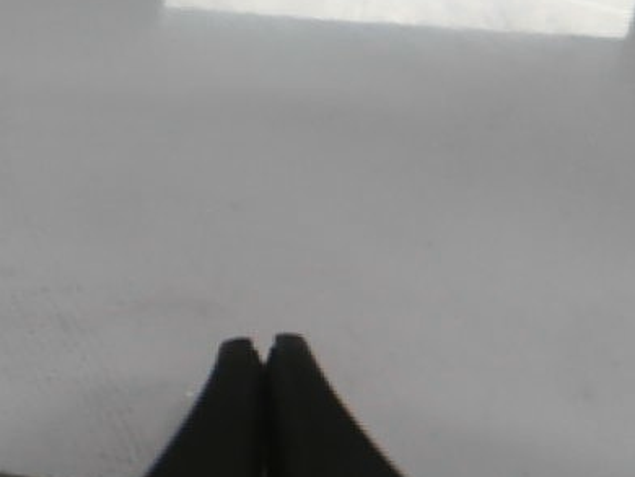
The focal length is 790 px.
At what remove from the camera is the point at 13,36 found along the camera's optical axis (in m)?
0.154

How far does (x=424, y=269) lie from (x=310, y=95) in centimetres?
4.0

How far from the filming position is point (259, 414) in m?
0.092

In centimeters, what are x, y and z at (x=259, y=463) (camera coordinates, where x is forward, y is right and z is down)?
(8.4, -0.6, 2.3)

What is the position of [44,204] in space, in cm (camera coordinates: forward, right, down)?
(15.0, -5.2, -0.6)

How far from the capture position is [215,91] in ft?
0.501

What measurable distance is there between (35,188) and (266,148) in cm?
4.5

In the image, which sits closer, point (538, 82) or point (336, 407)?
point (336, 407)

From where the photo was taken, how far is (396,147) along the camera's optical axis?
15.2 centimetres

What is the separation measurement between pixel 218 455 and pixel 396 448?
6.6 centimetres

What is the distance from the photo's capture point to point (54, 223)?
0.490 feet

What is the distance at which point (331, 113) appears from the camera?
15.3 cm

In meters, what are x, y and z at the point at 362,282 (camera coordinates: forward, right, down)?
(0.148, 0.008, 0.008)

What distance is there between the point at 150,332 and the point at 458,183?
0.064 metres

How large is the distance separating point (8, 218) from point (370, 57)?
76mm

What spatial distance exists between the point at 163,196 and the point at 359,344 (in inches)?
1.80

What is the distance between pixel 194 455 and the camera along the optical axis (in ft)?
0.272

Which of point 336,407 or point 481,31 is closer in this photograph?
point 336,407

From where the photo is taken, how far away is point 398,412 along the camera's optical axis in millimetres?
145

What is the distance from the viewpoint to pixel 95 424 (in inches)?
5.67

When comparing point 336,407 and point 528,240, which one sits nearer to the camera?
point 336,407
